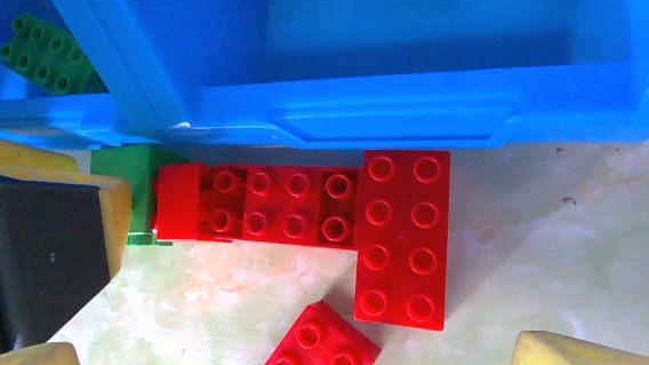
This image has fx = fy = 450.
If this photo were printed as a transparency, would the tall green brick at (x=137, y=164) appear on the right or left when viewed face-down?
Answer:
right
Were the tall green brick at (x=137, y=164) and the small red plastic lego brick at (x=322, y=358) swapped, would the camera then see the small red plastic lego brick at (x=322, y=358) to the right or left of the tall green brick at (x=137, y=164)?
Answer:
left
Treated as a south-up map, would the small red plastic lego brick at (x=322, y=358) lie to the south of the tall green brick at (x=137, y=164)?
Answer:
no
